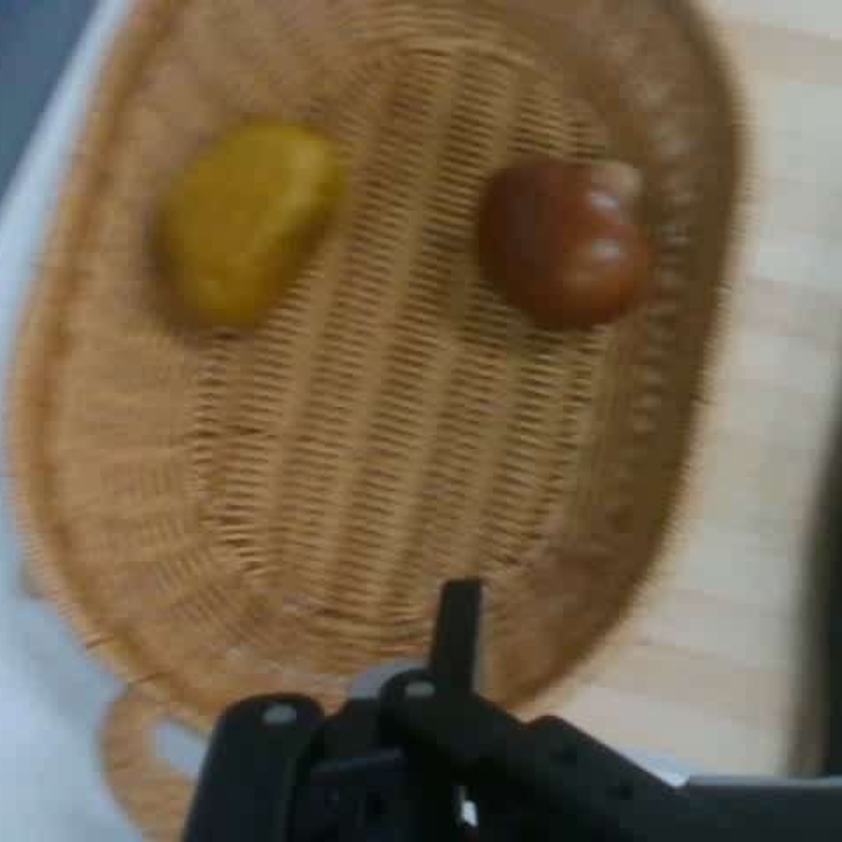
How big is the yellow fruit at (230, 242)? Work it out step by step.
Real span ≈ 8.7 cm
Edges: (193, 314), (292, 124)
Span in the image = sqrt((292 - 193)^2 + (314 - 124)^2) = 214 px
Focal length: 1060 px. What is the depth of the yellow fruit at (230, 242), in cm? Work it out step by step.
Distance = focal length * real span / span in the image = 1060 * 8.7 / 214 = 43.1 cm
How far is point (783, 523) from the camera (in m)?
0.46
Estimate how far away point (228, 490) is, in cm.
45.8
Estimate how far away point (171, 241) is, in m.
0.43
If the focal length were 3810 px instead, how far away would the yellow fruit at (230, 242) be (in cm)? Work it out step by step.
Distance = focal length * real span / span in the image = 3810 * 8.7 / 214 = 154.9 cm
